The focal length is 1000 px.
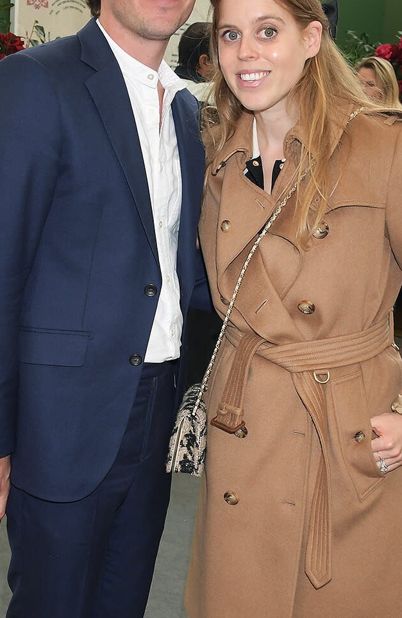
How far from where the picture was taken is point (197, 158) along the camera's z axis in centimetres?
180

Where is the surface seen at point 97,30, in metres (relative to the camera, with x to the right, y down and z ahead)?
(-0.17, -0.45, 1.68)

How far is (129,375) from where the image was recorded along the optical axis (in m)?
1.63

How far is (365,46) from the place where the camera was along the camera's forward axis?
609cm

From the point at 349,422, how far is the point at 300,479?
0.13 metres

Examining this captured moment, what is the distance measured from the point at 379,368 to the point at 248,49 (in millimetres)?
560

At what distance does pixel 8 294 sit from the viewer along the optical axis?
1.53m

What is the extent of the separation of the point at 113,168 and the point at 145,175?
0.06 m

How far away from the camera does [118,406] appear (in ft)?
5.34

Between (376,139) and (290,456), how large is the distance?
534mm

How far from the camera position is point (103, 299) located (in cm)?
158

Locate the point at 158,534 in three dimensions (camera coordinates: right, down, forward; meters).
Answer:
(-0.08, 0.43, 1.87)

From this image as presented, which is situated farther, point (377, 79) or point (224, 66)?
point (377, 79)

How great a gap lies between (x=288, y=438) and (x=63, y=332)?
0.41m

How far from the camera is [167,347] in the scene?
5.63 ft

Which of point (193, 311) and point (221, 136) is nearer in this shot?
point (221, 136)

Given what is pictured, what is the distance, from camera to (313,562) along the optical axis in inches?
65.2

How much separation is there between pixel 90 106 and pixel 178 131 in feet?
0.73

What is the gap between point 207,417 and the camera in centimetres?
176

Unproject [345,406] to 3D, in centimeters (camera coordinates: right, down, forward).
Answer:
(24, 16, 163)
